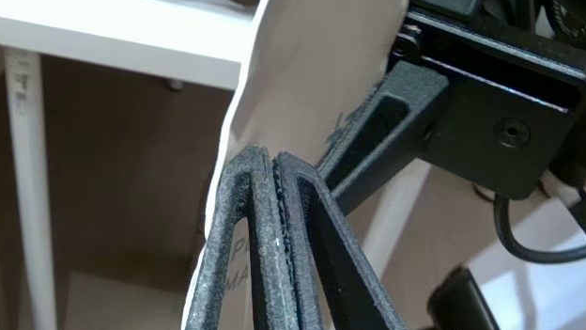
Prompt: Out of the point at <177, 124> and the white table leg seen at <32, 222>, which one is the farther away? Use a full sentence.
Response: Out of the point at <177, 124> and the white table leg seen at <32, 222>, the one further from the camera is the point at <177, 124>.

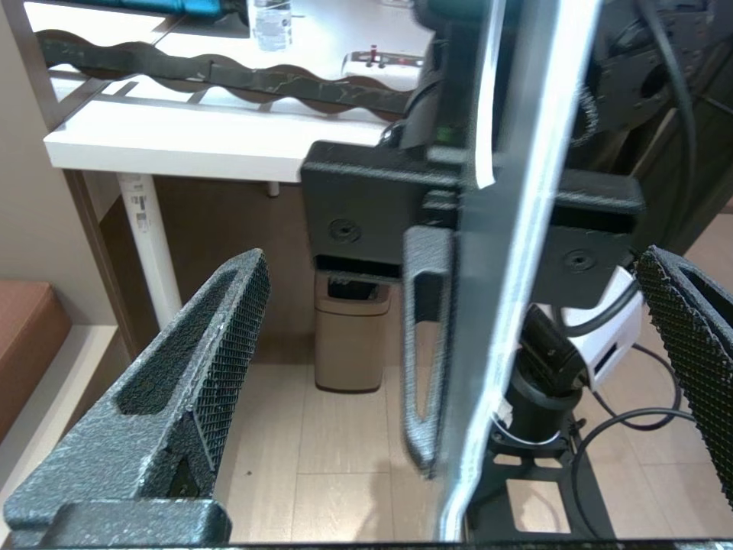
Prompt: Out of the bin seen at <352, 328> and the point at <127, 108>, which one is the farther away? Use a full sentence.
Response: Out of the bin seen at <352, 328> and the point at <127, 108>, the one further from the camera is the bin seen at <352, 328>.

